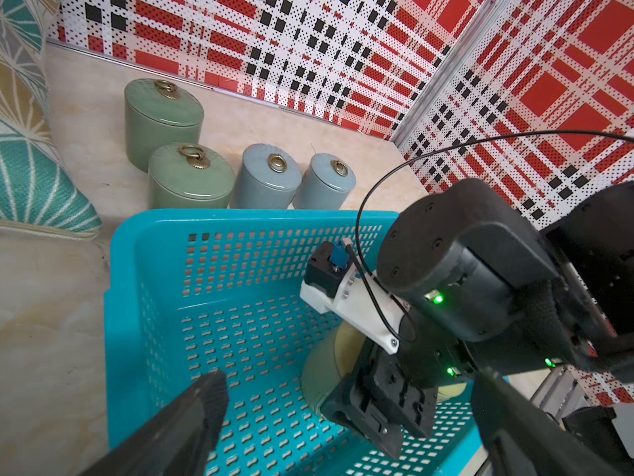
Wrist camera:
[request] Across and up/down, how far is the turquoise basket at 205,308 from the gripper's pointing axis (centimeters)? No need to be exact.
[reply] 16cm left; 11cm down
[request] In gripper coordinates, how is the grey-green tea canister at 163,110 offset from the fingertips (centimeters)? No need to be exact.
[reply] 21cm left; 7cm up; 28cm forward
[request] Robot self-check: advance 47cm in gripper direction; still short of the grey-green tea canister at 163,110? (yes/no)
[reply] no
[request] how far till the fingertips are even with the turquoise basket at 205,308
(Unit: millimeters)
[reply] 164mm
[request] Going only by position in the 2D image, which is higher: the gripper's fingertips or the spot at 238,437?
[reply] the gripper's fingertips
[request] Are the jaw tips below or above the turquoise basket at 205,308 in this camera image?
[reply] below
